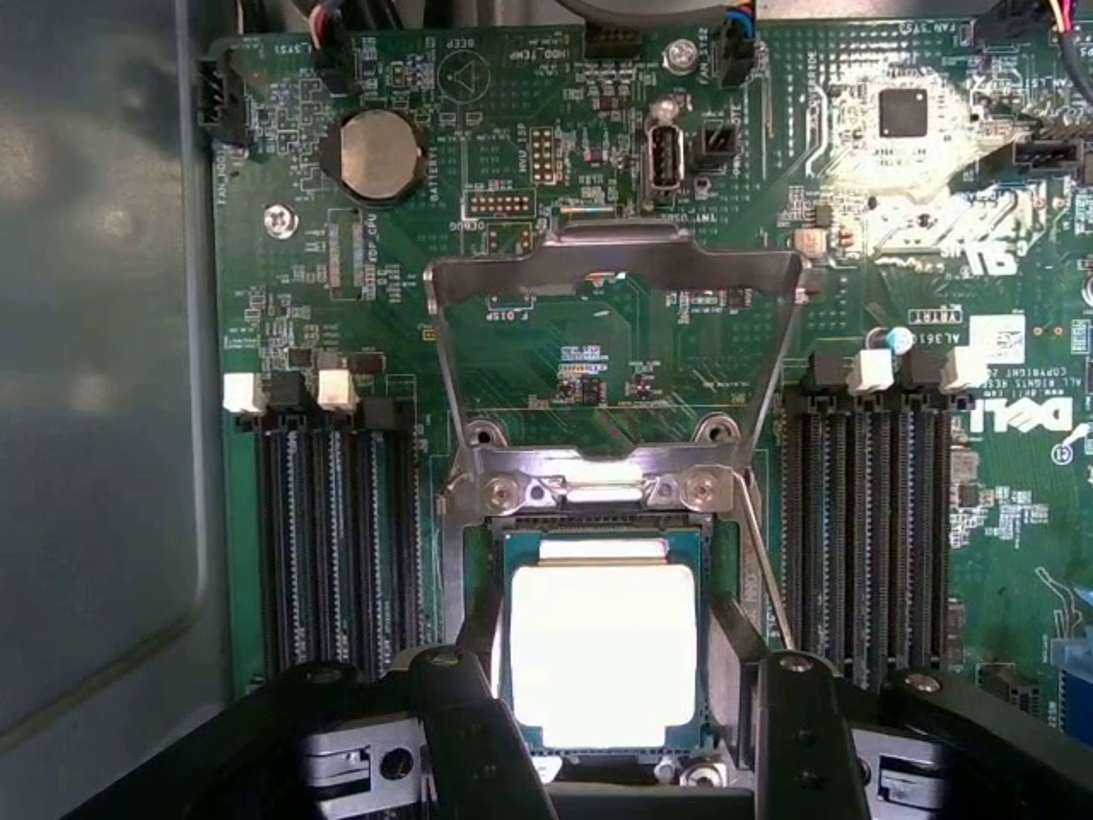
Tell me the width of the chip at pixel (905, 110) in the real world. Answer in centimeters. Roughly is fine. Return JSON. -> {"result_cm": 1}
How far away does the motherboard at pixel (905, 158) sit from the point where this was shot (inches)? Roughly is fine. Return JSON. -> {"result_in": 6}
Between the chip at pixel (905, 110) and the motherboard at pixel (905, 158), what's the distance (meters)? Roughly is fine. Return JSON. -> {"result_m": 0.01}
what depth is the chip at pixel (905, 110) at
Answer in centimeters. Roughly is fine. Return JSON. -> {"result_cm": 15}
